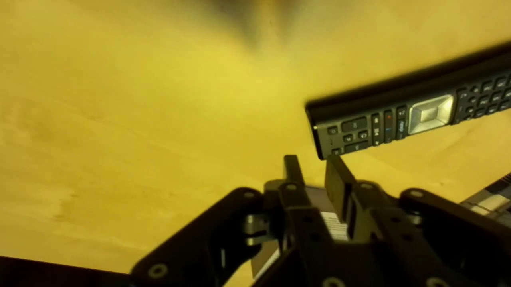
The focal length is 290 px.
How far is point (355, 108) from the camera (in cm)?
23.7
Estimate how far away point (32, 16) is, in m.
0.187
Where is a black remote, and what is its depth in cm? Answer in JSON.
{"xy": [453, 93], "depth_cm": 22.9}
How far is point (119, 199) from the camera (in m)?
0.318
